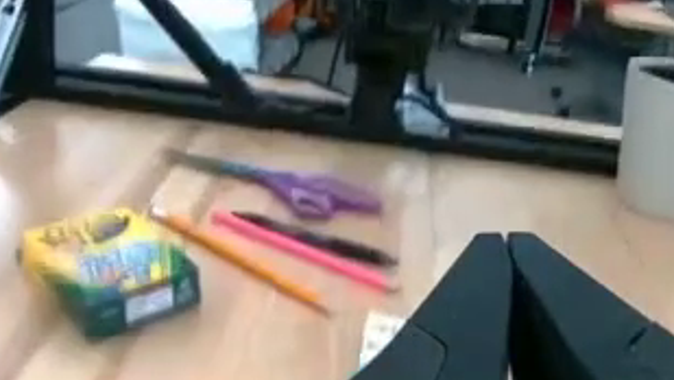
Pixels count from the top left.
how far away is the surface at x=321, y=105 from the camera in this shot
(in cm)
About 78.9cm.
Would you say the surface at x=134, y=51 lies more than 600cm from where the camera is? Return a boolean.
False
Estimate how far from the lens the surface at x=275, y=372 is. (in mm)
About 426mm.
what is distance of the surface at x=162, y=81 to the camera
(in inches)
About 31.4in.
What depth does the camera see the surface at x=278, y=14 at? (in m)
About 3.459m.
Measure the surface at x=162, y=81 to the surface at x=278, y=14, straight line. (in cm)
About 276.5cm.
